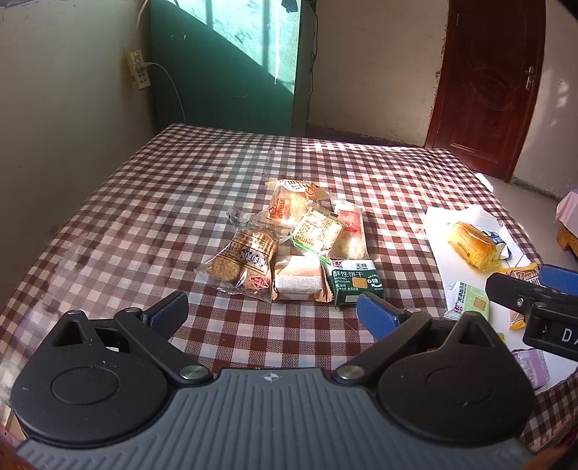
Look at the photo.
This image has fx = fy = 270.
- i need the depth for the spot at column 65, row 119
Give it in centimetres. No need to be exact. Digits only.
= 54
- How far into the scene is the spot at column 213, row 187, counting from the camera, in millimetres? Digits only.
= 436
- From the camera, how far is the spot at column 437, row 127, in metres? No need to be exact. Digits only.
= 1.50
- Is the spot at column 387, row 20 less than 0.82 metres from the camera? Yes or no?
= no
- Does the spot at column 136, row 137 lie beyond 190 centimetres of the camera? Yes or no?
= no
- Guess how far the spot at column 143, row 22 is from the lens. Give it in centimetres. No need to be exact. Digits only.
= 69
